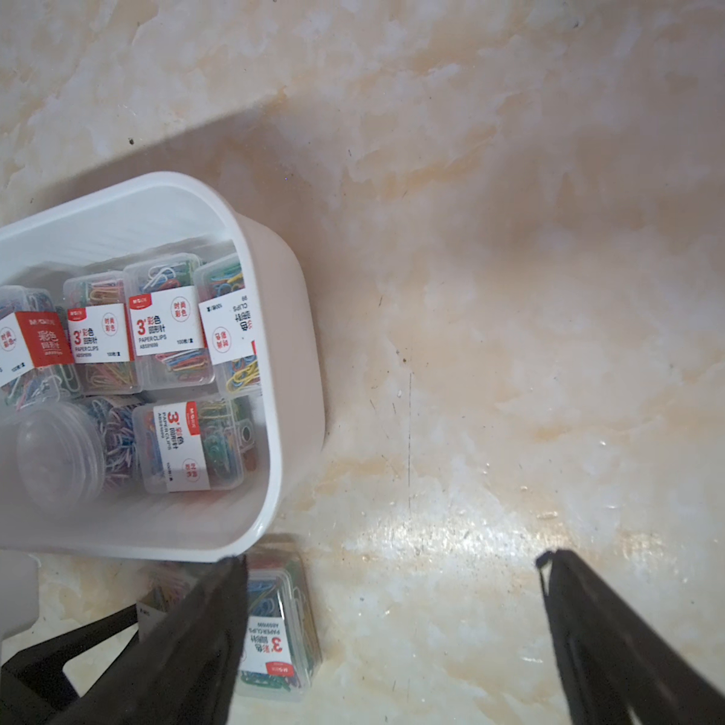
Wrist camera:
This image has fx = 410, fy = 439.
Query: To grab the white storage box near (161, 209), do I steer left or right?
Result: left
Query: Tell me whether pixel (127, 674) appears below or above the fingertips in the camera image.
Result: below
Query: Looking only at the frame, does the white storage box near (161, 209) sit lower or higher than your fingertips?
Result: higher
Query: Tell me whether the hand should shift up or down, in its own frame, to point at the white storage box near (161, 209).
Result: up
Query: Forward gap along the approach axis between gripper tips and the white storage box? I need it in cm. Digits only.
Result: 14.5
